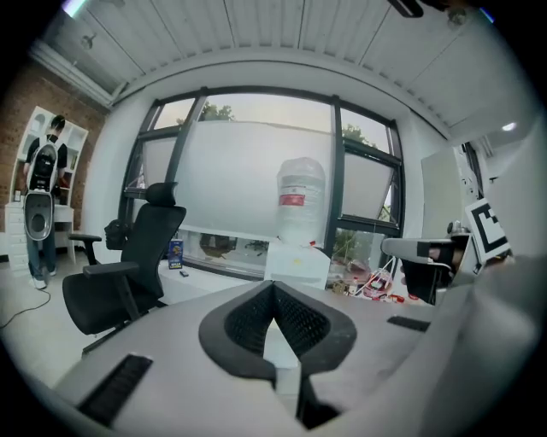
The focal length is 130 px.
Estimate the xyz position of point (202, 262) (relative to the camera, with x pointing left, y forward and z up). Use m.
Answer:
(0.737, 1.203, -0.460)

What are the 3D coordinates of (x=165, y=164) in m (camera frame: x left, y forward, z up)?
(1.307, 1.231, 0.655)

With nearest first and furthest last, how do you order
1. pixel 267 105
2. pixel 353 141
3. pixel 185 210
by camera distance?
pixel 185 210 → pixel 353 141 → pixel 267 105

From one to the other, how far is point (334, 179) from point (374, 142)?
867mm

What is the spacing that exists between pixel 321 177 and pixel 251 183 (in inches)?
29.36

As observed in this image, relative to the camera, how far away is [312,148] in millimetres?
1183

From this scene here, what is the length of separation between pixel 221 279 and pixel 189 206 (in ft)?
2.669

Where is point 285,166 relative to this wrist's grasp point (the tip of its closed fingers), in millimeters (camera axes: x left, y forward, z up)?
(-51, 519, 315)

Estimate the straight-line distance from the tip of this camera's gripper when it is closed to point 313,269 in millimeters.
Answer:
505

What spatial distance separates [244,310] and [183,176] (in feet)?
5.243

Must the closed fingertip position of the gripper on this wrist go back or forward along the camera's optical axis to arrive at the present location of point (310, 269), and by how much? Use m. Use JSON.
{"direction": "forward", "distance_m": 0.440}

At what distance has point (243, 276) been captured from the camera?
1.135 meters

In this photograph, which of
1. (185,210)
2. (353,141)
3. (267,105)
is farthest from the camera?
(267,105)

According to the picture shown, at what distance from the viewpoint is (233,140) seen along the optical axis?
120.6 centimetres

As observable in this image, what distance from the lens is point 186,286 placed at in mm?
850

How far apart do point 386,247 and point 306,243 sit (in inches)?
18.81

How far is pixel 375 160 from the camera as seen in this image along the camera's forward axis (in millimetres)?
1167

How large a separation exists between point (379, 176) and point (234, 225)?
5.499ft

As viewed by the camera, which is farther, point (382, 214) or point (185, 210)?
point (382, 214)

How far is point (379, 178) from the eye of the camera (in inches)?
46.85

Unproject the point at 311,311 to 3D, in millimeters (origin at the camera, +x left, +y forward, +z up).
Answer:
(-21, 61, -52)

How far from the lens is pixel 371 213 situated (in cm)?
120.5

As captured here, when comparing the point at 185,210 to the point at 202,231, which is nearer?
the point at 185,210

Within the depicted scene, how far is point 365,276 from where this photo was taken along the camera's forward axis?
1126 millimetres

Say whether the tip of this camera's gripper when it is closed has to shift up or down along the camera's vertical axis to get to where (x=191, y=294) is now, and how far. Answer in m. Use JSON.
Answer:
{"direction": "down", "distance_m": 0.557}

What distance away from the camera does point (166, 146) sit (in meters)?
1.233

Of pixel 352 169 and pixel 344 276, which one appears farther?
pixel 344 276
